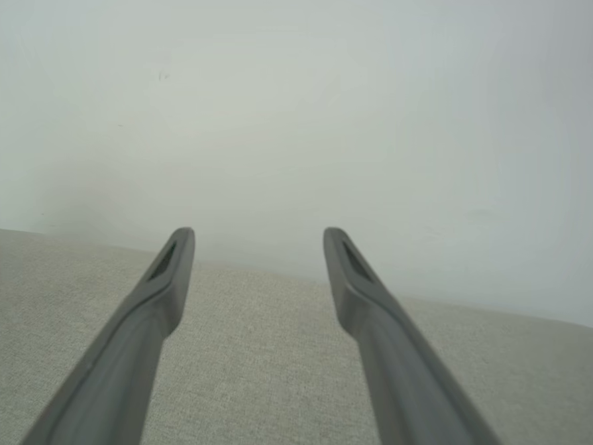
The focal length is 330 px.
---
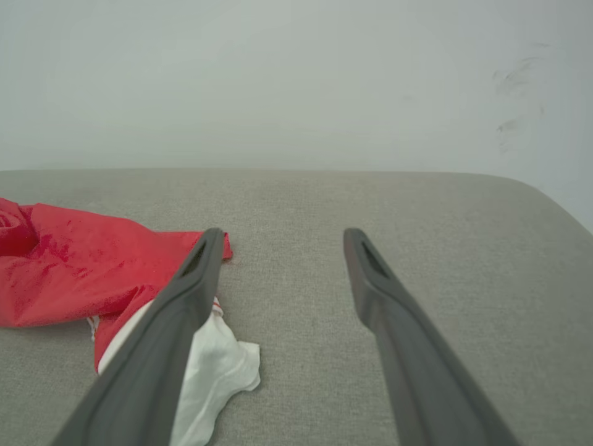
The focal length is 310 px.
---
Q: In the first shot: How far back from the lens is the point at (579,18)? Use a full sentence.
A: The range from the camera to the point at (579,18) is 43.3 cm.
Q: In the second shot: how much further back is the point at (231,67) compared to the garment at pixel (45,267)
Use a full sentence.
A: Seen from the camera, the point at (231,67) lies further off than the garment at pixel (45,267) by about 29.7 cm.
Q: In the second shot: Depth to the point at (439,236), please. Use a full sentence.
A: The camera is separated from the point at (439,236) by 35.4 cm.
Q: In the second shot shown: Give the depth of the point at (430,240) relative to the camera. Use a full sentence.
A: In camera coordinates, the point at (430,240) has a depth of 34.8 cm.
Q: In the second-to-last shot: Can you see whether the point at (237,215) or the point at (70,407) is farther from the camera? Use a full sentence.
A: Of the point at (237,215) and the point at (70,407), the camera is farther from the point at (237,215).
